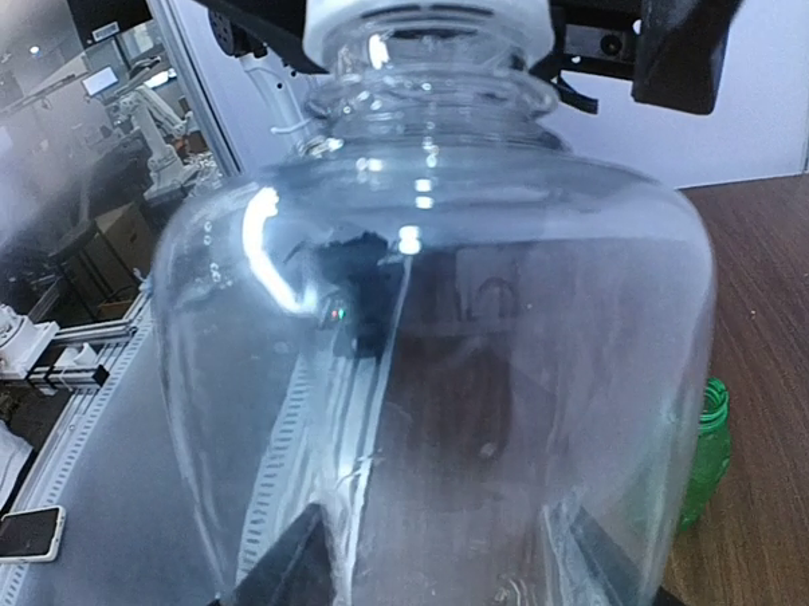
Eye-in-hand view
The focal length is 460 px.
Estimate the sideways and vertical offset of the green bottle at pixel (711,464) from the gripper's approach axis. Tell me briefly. Move 15.6 cm right and 9.5 cm down.
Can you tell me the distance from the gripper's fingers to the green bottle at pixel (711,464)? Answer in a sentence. The Euclidean distance from the gripper fingertips to the green bottle at pixel (711,464) is 20.4 cm.
